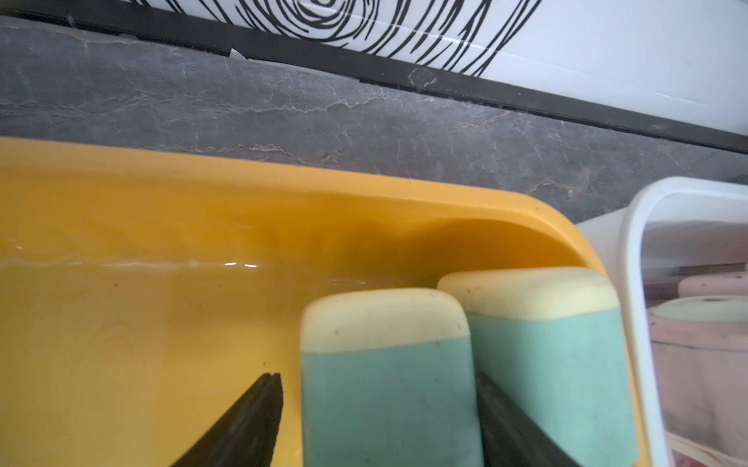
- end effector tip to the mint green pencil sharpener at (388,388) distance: 2.7 cm
